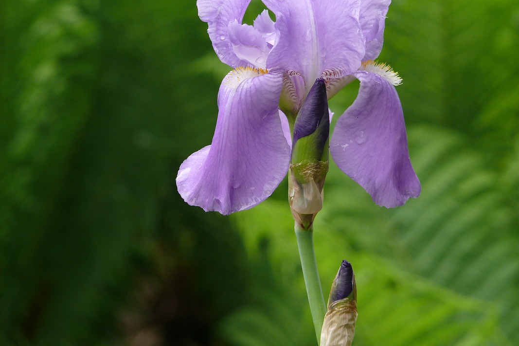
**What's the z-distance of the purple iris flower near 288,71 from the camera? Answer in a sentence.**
I'd estimate 36.6 centimetres.

